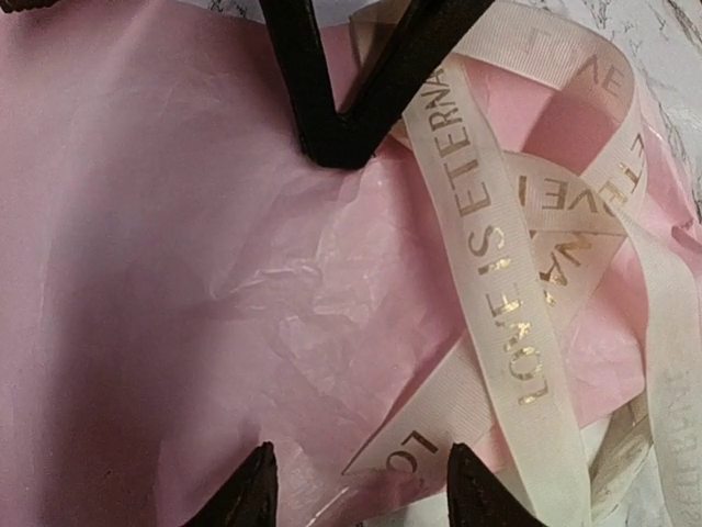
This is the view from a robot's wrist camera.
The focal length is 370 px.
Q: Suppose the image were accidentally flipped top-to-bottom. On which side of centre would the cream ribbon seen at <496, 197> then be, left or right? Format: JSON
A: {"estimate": "right"}
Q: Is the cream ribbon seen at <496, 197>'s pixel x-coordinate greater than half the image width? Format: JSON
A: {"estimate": "yes"}
